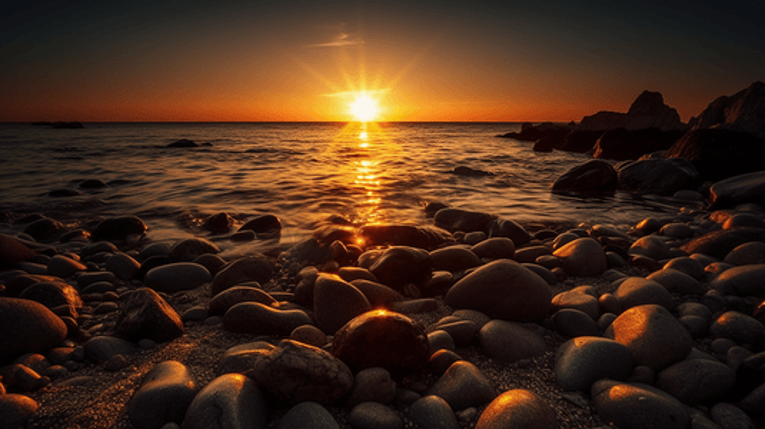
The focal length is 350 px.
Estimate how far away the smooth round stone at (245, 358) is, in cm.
193.5
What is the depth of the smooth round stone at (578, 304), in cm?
256.9
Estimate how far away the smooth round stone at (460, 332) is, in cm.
221.7
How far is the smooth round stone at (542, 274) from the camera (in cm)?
318.4
